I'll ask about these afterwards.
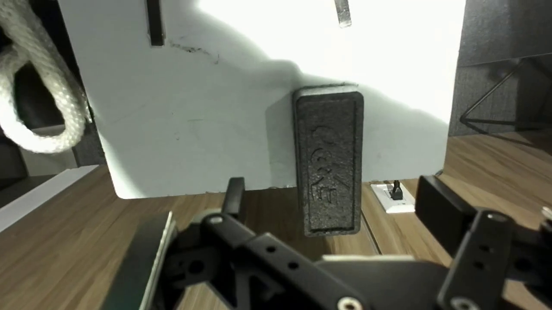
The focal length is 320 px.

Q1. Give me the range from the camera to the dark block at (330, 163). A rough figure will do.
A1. It's 247 mm away.

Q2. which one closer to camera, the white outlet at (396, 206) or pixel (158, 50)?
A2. That would be pixel (158, 50).

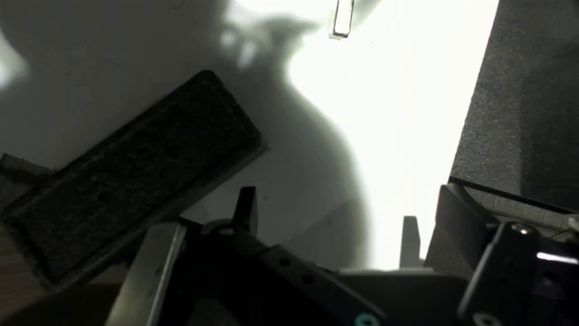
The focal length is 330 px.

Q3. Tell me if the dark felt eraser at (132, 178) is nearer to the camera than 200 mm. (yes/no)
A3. yes

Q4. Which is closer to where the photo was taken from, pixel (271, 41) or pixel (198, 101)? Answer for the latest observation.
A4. Pixel (198, 101) is nearer the lens.

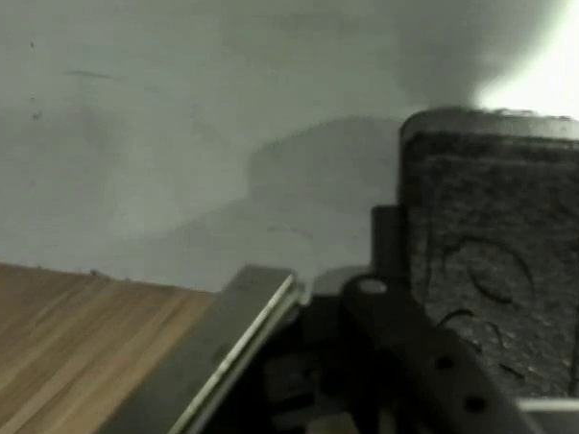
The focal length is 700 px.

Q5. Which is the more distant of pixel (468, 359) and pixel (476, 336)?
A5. It's pixel (476, 336).

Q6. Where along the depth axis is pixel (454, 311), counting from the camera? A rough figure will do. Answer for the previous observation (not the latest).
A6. Roughly 82 mm.

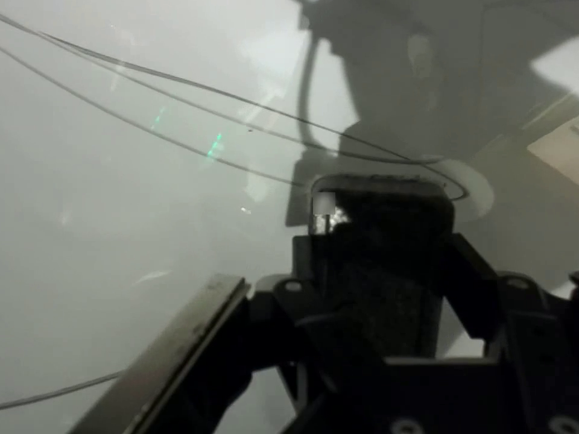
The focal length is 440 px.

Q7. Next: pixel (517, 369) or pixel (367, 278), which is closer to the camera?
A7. Closer: pixel (517, 369)

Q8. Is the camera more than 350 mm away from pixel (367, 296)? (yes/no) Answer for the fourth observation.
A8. no

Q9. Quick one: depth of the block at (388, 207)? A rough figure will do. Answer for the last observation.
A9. The camera is 155 mm from the block at (388, 207).

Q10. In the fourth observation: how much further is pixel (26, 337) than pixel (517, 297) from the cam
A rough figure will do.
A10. Roughly 157 mm farther from the camera.

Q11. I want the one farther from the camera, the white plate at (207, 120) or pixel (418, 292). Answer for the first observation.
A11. The white plate at (207, 120) is deeper.

